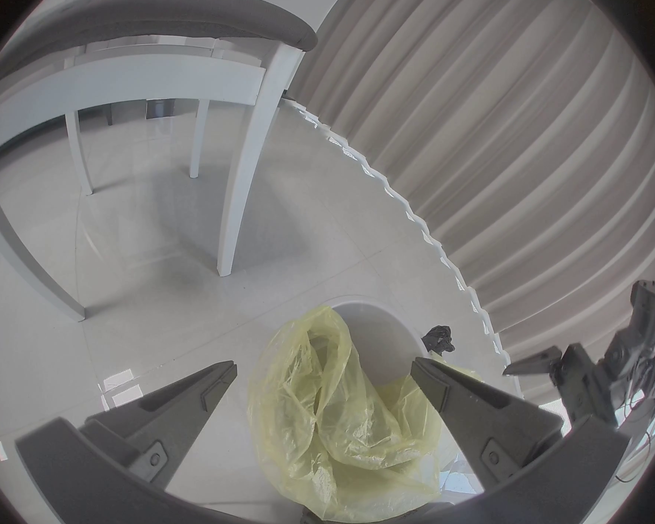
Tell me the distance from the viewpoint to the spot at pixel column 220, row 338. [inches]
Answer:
13.2 in
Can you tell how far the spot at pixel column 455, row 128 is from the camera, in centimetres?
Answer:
87.3 cm
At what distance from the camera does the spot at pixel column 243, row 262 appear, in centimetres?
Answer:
45.6 cm
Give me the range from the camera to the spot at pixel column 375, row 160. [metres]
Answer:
1.251 m
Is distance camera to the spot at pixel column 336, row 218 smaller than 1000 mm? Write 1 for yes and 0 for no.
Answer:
1
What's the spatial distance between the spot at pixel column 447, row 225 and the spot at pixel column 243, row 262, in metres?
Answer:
1.170 m
